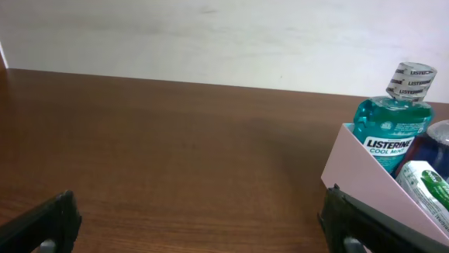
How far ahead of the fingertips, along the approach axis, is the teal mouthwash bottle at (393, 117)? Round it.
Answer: 16 centimeters.
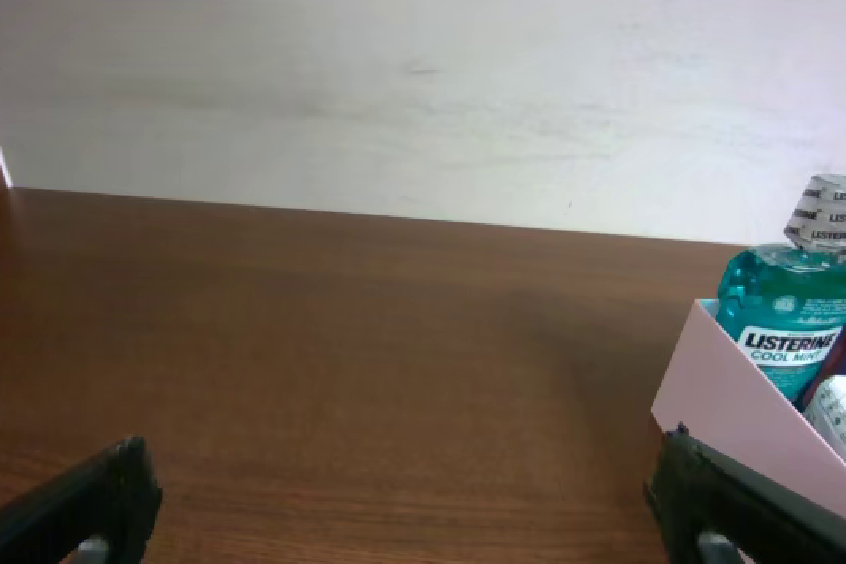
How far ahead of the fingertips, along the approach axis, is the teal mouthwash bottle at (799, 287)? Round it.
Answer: 16 centimeters.
